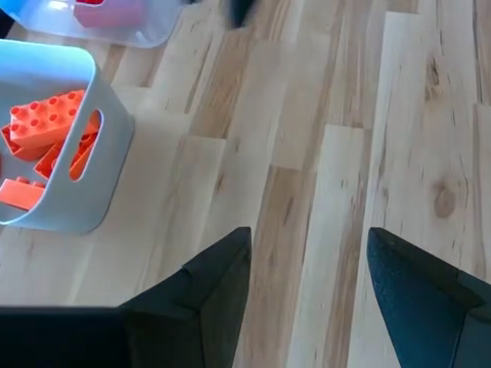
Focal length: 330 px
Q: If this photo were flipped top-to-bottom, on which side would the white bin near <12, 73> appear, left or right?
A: Left
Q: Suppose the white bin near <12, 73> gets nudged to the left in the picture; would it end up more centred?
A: No
